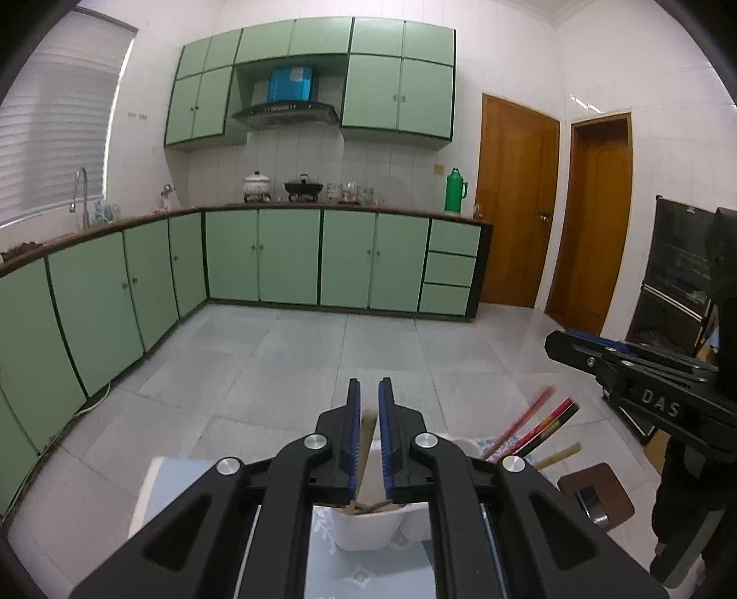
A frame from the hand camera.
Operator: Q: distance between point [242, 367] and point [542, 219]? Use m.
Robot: 2.825 metres
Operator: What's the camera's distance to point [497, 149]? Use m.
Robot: 2.060 metres
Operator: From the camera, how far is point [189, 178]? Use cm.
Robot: 211.8 centimetres
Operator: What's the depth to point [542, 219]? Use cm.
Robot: 229.0 centimetres
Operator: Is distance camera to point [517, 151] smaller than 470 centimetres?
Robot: Yes
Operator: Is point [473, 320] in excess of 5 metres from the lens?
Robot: No
